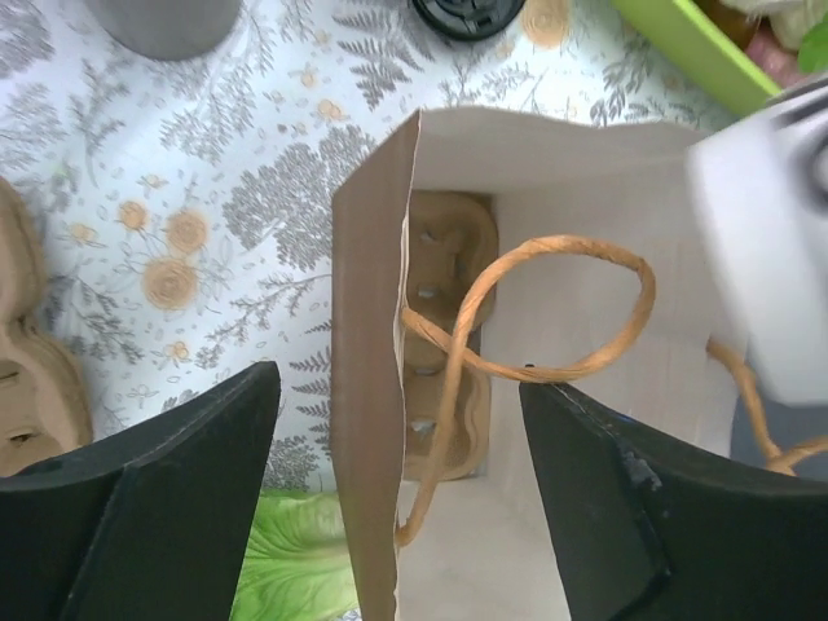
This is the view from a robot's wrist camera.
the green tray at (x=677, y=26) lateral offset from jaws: right: 204 millimeters
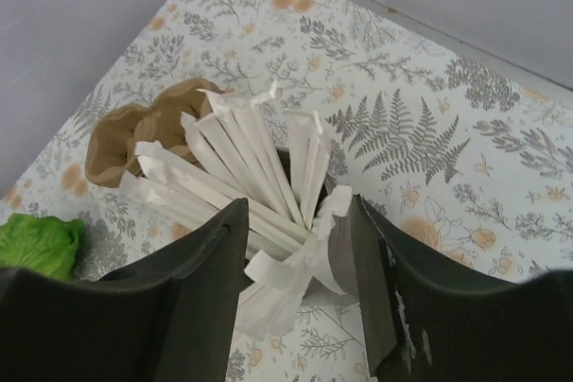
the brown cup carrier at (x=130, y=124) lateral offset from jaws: left: 233 millimeters
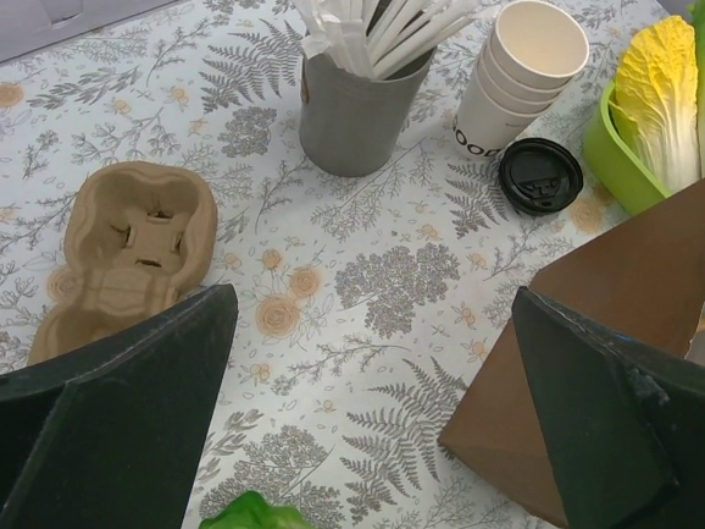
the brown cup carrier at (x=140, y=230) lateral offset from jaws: left: 208 millimeters
